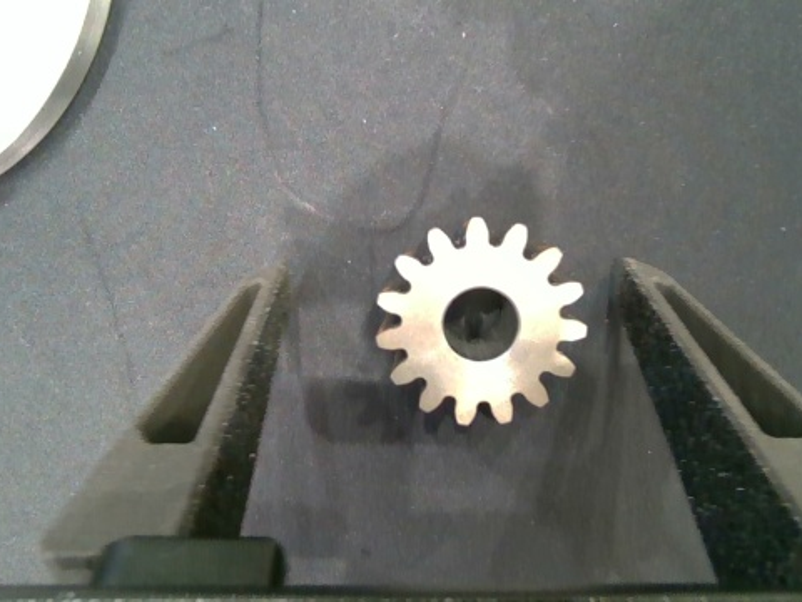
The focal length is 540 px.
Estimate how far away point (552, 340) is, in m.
0.107
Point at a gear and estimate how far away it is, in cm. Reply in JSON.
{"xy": [480, 331], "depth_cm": 13.0}
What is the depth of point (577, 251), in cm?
12.7
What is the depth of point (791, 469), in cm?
7.0
